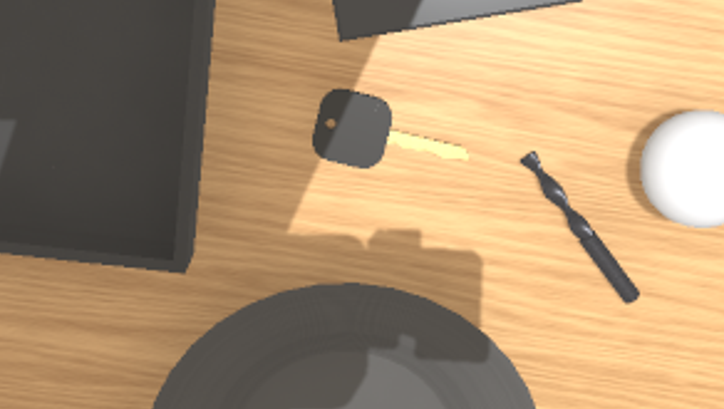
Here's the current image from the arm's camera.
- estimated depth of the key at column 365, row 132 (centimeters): 40.6
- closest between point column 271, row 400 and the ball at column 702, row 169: ball at column 702, row 169
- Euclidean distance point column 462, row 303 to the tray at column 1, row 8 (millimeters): 205
